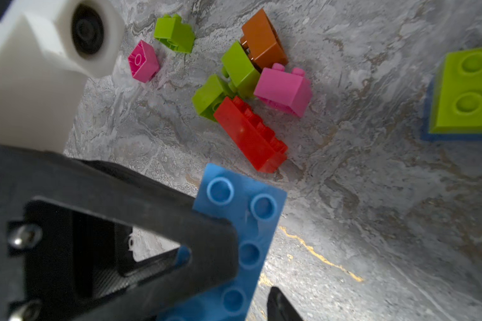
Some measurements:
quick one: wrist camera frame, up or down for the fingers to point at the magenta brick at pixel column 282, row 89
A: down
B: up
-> B
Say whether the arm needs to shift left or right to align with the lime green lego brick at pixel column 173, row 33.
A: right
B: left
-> B
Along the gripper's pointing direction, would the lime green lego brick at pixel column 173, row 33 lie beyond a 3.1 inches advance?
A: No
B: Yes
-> B
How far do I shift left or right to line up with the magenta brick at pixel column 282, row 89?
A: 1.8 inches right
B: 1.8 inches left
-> A
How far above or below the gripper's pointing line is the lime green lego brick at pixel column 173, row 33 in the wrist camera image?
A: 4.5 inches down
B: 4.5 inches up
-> B
